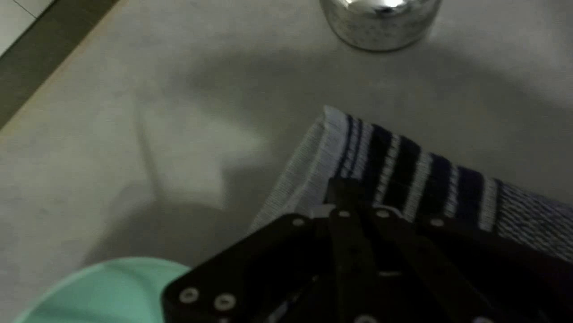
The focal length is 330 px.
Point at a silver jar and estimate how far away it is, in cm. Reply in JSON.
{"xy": [385, 27], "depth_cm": 22.0}
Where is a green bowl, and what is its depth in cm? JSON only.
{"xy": [116, 292], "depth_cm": 18.6}
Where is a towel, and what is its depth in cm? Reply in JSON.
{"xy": [448, 190], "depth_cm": 19.1}
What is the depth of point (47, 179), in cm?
26.8
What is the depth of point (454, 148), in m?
0.217
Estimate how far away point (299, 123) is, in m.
0.242
